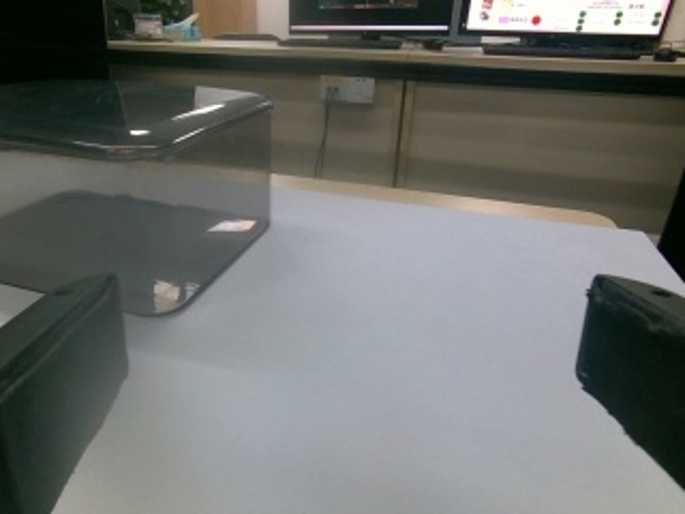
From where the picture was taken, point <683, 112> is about 131.6 cm away.
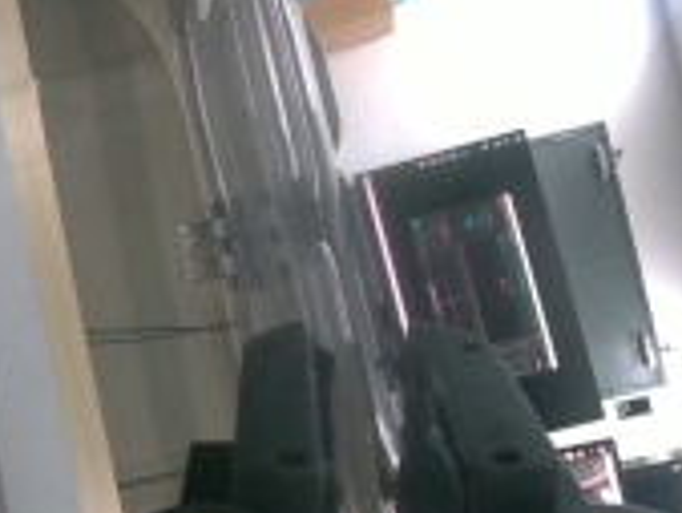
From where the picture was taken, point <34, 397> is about 30.6 cm away.
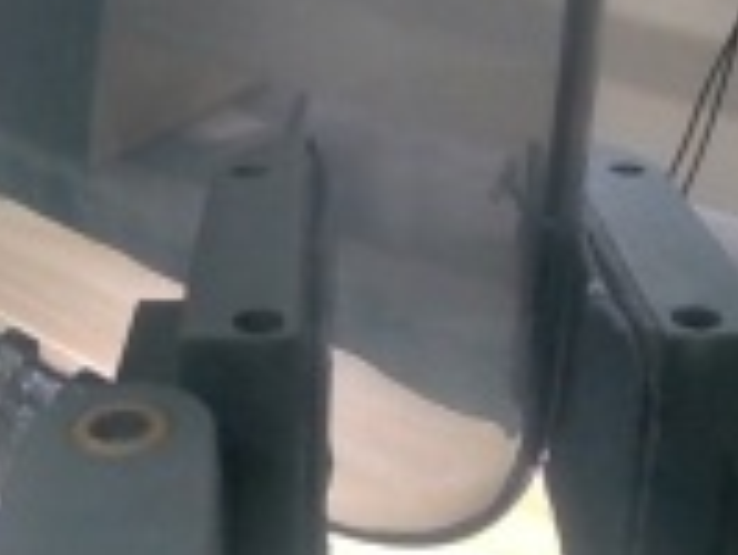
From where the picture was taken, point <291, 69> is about 10.8 cm away.
